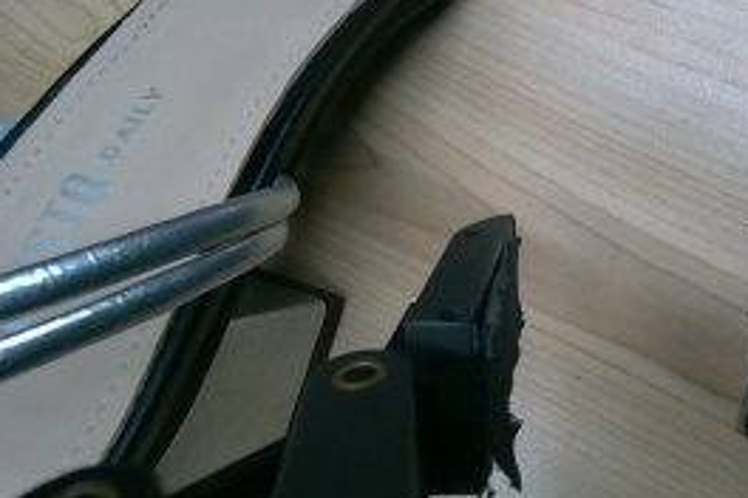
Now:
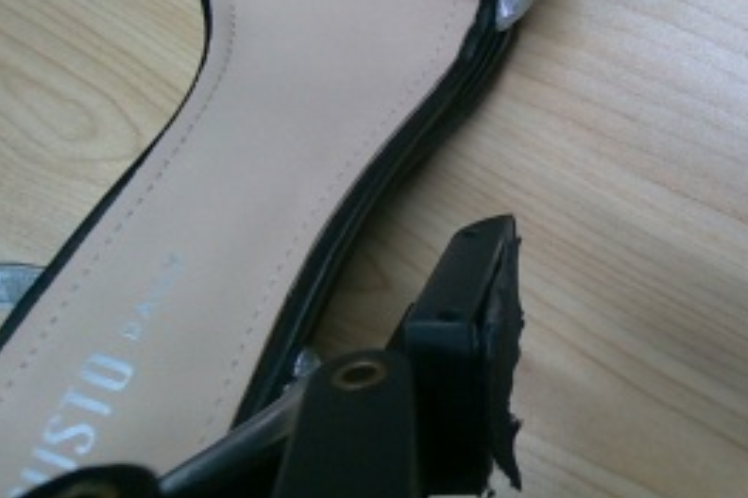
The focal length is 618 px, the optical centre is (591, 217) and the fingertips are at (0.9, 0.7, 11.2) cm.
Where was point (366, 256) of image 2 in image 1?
[354, 132]
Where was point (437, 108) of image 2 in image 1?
out of view
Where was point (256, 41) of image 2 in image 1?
out of view
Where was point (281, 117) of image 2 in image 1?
out of view
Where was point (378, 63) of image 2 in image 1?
out of view
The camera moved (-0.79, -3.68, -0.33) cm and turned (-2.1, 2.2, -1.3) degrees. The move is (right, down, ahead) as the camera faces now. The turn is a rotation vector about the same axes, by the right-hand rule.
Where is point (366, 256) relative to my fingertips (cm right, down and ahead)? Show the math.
Same point in image 1: (354, 132)
Lens distortion: small
Without the rotation = (354, 132) rotated by (2.1, -2.2, 1.3) degrees = (327, 102)
Shift in y = 102 − 256 = -154 px
Pixels from centre = 102 − 217 = -115 px
Depth = (focal length × move down − pixels from centre × move ahead) ÷ shift = (618 × (-3.68) − (-115) × (-0.33)) ÷ (-154) = (-2274.24 − 37.95) ÷ (-154) = -2312.19 ÷ (-154) = 15.0 cm
Right of the camera = (x − centre x) × depth ÷ focal length = (366 − 591) × 15.0 ÷ 618 = -5.5 cm
Down from the camera = (y − centre y) × depth ÷ focal length = (256 − 217) × 15.0 ÷ 618 = 0.9 cm
Offset = (right, down, depth) − fingertips = (-5.5, 0.9, 15.0) − (0.9, 0.7, 11.2) = (-6.4, 0.2, 3.8) cm
If I closed now, would that point be between the fingertips? no
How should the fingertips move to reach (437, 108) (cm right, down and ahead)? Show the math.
Same point in image 1: out of view, so can't triangulate
Depth by eye ≈ 13.6 cm
Right of the camera = (x − centre x) × depth ÷ focal length = (437 − 591) × 13.6 ÷ 618 = -3.4 cm
Down from the camera = (y − centre y) × depth ÷ focal length = (108 − 217) × 13.6 ÷ 618 = -2.4 cm
Offset = (right, down, depth) − fingertips = (-3.4, -2.4, 13.6) − (0.9, 0.7, 11.2) = (-4.3, -3.1, 2.4) cm
If I closed now, would that point be between the fingertips? no
